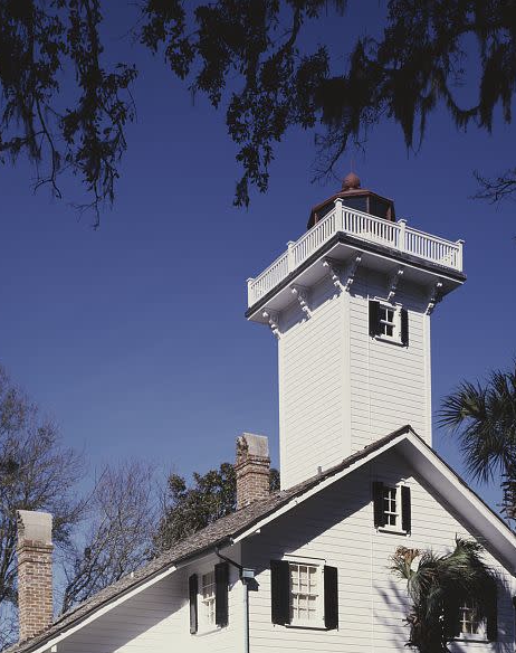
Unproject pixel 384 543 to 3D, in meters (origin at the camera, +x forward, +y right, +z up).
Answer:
(24.87, 2.74, -4.68)

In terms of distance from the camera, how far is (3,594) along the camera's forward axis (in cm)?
3754

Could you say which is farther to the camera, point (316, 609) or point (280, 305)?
point (280, 305)

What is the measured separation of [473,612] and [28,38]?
2202 cm

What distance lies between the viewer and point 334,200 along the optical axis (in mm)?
30379

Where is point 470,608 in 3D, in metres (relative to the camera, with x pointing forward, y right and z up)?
(25.77, 4.76, -6.30)

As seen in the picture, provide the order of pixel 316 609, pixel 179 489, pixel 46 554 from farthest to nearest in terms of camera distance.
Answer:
pixel 179 489, pixel 46 554, pixel 316 609

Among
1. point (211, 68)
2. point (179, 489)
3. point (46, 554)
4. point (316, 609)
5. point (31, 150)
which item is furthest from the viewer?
point (179, 489)

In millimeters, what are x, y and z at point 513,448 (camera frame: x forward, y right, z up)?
(22010, 4891, -2342)

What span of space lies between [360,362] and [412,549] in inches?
183

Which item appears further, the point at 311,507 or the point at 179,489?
the point at 179,489

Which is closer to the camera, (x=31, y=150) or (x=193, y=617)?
(x=31, y=150)

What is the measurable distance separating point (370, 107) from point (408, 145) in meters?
0.37

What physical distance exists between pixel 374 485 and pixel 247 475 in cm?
431

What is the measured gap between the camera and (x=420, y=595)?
22800 millimetres

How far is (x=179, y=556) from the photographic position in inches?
977

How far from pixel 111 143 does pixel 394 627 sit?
775 inches

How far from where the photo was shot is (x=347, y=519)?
24.5 metres

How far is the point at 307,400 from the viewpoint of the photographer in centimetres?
2872

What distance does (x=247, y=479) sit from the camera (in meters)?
28.2

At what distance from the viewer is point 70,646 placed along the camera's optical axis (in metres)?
23.1

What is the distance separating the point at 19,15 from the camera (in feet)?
19.8

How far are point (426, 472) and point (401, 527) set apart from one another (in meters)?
1.44
